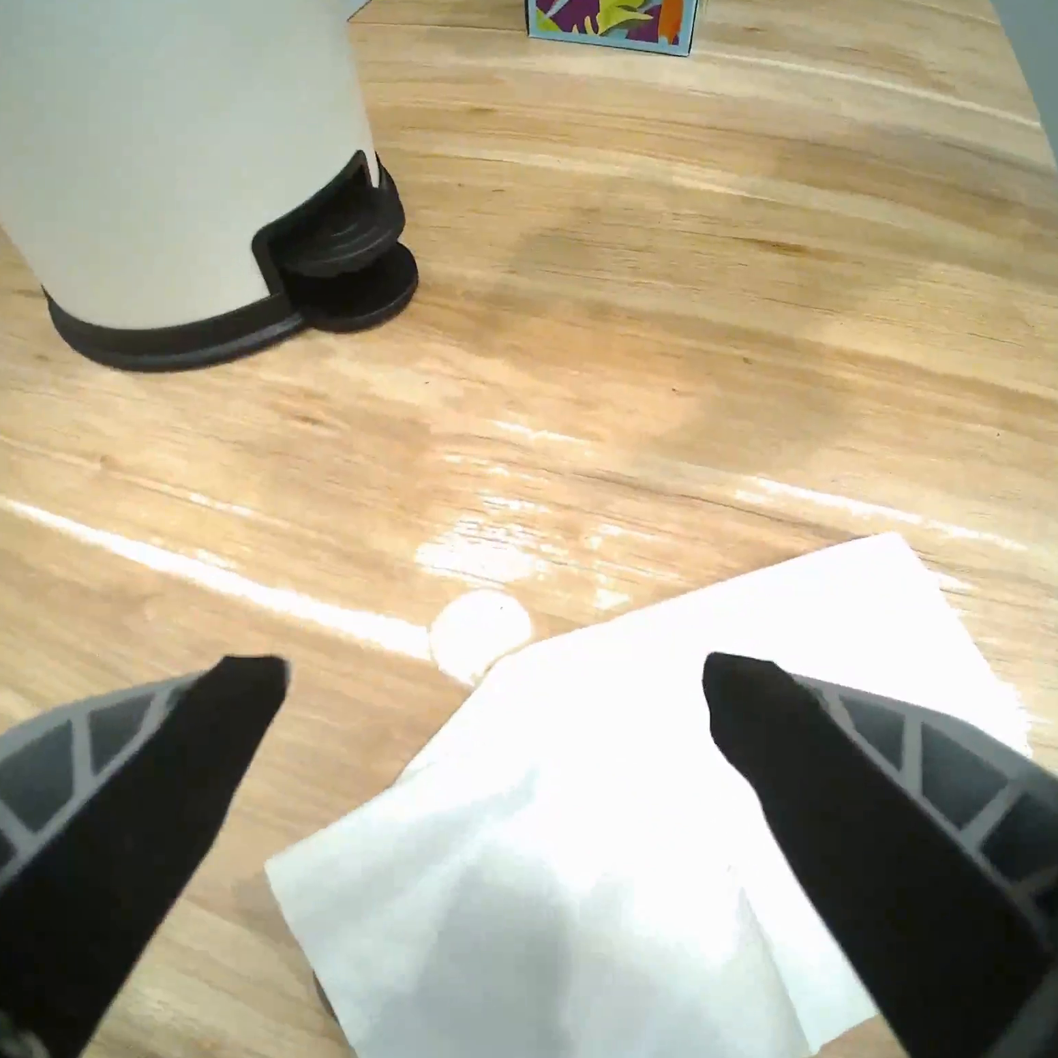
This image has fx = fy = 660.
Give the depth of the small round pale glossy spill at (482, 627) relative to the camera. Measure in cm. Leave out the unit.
21.2
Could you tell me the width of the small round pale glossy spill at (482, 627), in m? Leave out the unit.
0.033
